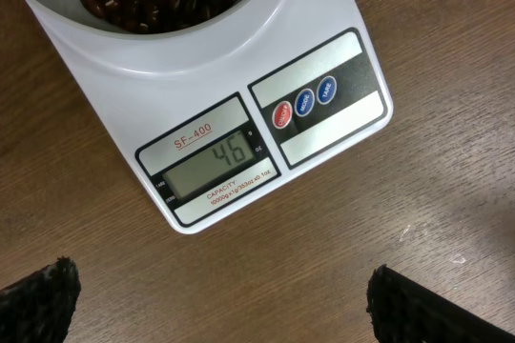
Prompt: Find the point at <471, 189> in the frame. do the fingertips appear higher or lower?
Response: Lower.

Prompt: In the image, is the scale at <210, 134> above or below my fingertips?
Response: Above.

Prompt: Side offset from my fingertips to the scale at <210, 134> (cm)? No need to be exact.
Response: Left: 1cm.

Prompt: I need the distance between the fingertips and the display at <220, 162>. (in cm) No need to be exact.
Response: 9cm.

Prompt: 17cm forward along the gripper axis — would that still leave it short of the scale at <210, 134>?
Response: No.

